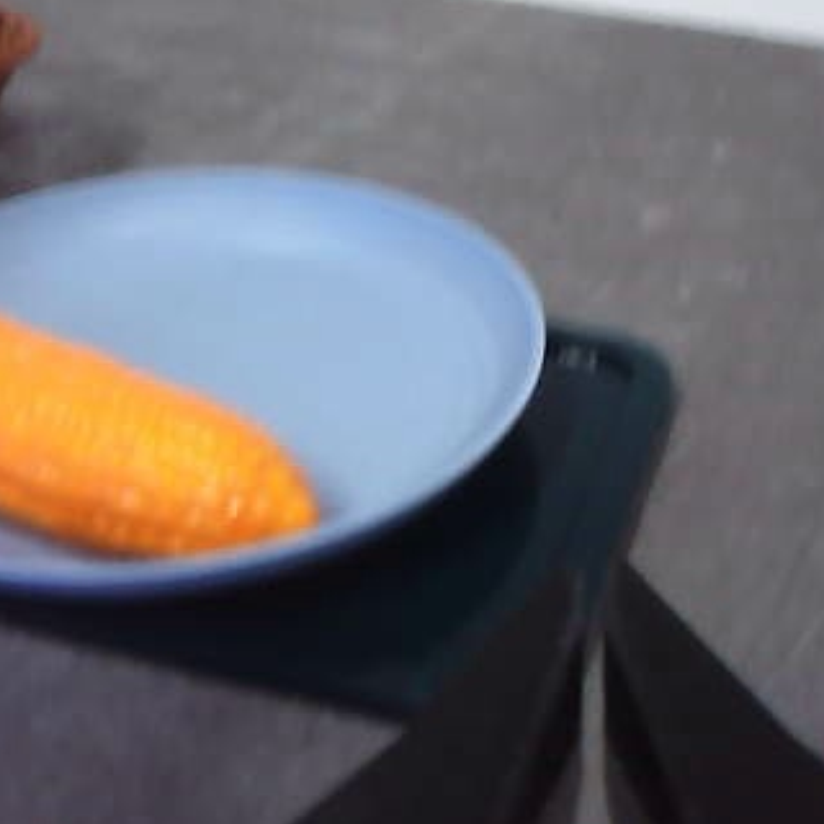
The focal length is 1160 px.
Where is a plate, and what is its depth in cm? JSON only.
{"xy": [336, 307], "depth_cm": 37.7}
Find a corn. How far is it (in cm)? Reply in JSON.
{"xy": [19, 423], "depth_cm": 26.2}
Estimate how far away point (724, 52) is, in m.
0.656
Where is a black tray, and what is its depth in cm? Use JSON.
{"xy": [369, 629], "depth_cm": 27.0}
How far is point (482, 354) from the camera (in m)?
0.343
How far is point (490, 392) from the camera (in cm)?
32.7
